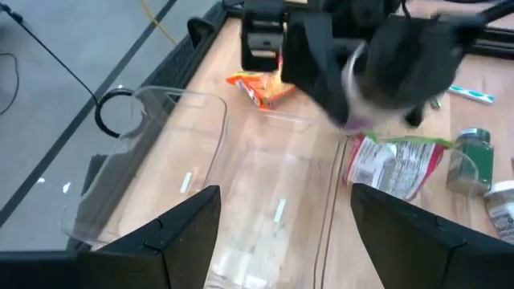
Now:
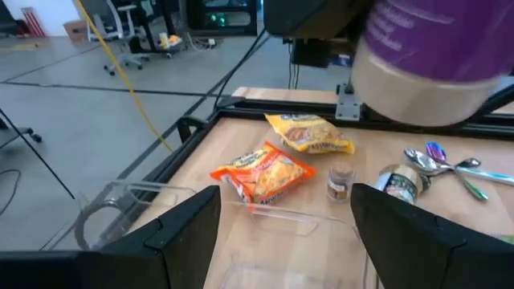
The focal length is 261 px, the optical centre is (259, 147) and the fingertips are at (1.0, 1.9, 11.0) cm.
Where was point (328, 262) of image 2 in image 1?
[314, 148]
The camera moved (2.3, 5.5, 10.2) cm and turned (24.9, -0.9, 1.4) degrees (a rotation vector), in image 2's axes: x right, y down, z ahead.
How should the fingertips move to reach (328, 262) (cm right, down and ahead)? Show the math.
Match in image 1: (314, 148)
Lens distortion: small
Without the rotation = (314, 148) rotated by (-24.9, 0.9, -1.4) degrees = (326, 268)
Parallax in y = 268 - 262 = 6 px, too small to triangulate
Estimated depth ≈ 33.3 cm
Right of the camera ≈ 8.9 cm
Down from the camera ≈ 14.8 cm
From the fingertips = (right, down, depth) - fingertips = (8.9, 14.8, 33.3) - (1.0, 1.9, 11.0) = (7.9, 12.9, 22.3) cm
Between the fingers? no
